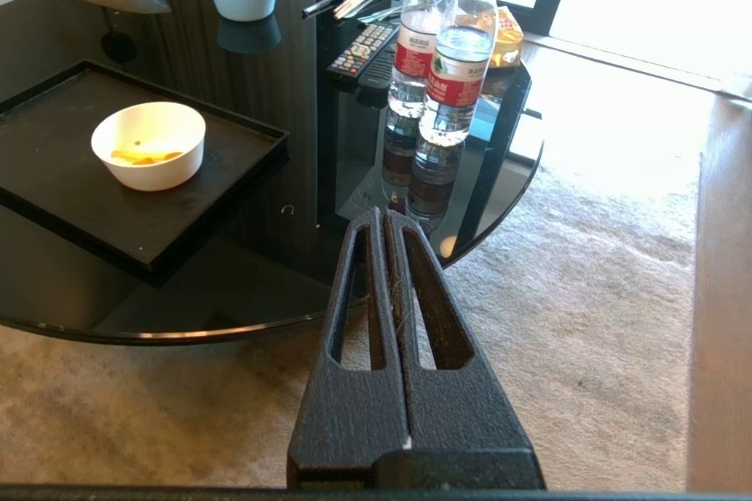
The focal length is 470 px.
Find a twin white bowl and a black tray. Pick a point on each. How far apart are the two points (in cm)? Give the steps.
Twin white bowl: at (161, 125), depth ≈ 55.8 cm
Black tray: at (15, 153), depth ≈ 55.6 cm
Offset across the image ≈ 17.8 cm
Depth offset = 55.8 - 55.6 = 0.2 cm
Distance = sqrt(offset across the image^2 + depth offset^2) = sqrt(17.8^2 + 0.2^2) = 17.8 cm
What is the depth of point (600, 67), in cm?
167.3
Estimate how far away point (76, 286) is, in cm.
43.9
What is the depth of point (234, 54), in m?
0.747
